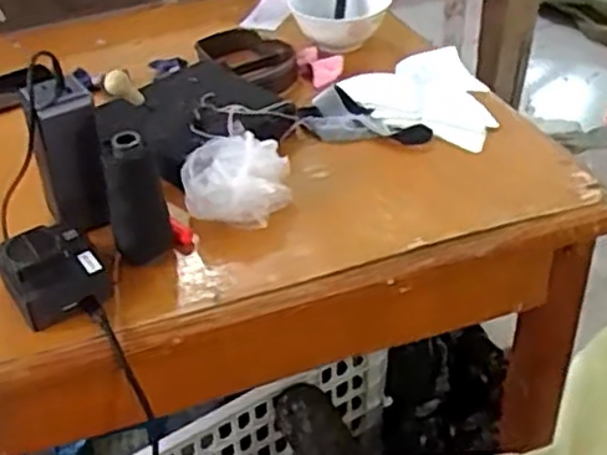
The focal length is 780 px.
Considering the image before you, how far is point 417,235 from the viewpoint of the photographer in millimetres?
653

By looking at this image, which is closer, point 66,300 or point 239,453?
point 66,300

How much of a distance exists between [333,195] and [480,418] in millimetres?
499

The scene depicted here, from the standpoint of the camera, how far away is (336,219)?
0.676 metres

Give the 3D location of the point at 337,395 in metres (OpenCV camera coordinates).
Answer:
(0.044, 0.220, 1.041)

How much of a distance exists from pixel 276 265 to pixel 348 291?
0.201ft

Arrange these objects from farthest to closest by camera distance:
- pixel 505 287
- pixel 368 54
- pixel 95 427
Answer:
pixel 368 54, pixel 505 287, pixel 95 427

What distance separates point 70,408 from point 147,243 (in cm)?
14.5

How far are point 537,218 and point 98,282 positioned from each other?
0.367 metres

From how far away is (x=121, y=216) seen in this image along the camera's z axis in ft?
2.051

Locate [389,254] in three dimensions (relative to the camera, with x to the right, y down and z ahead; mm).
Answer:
(70, 21, 645)

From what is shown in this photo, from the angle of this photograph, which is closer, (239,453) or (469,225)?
(469,225)

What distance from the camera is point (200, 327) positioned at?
601 mm

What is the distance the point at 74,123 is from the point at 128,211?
8.4 cm

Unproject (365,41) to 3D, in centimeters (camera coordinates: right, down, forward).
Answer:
(7.3, -22.0, 91.9)

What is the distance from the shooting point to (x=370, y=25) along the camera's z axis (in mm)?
900

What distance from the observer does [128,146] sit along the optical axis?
1.914 feet

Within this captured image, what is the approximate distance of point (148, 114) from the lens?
30.37 inches

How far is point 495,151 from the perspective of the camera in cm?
75.6

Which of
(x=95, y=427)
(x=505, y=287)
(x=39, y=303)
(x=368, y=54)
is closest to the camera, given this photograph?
(x=39, y=303)

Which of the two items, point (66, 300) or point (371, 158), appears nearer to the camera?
point (66, 300)

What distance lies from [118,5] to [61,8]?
0.287 ft

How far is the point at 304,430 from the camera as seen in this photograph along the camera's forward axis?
0.914 metres
